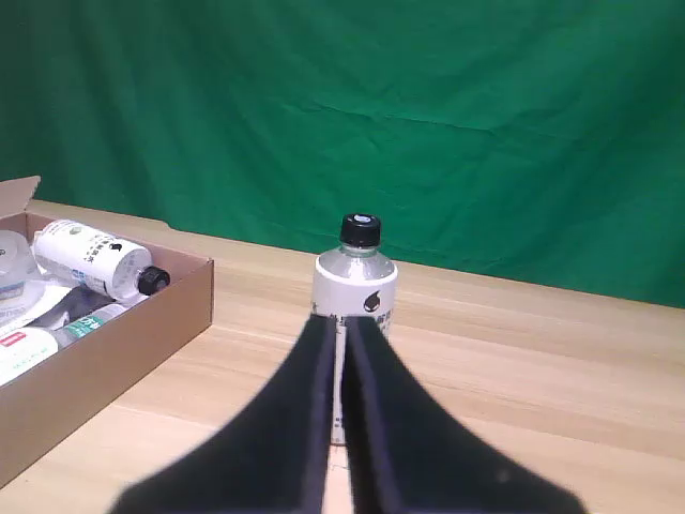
Operator: Please compute the straight-line distance between the point at <67, 32> and the point at <204, 182>.
[a] 30.5 in
[b] 16.4 in
Robot: [b] 16.4 in
Operator: The point at <528, 118>: less than 20 in from camera?
[a] Yes
[b] No
Robot: [b] No
Operator: If you measured from the camera, would the point at <204, 182> or the point at <683, 303> be closer?
[a] the point at <683, 303>
[b] the point at <204, 182>
Robot: [a] the point at <683, 303>
Operator: In the actual world, the point at <528, 118> is how far from the point at <164, 104>?
[a] 57.9 in
[b] 20.8 in
[c] 29.3 in
[d] 41.2 in
Robot: [c] 29.3 in
Operator: Is it the point at <67, 32> or the point at <434, 412> that's closer to the camera?
[a] the point at <67, 32>
[b] the point at <434, 412>
Robot: [b] the point at <434, 412>
Operator: If you stretched a string from the point at <434, 412> straight to the point at <385, 388>, how long would it be, in inches?
Robot: 0.4 in
Operator: I'd like the distance from the camera to the point at <385, 388>.
[a] 3.4 in
[b] 0.9 in
[c] 6.8 in
[d] 1.7 in
Robot: [a] 3.4 in
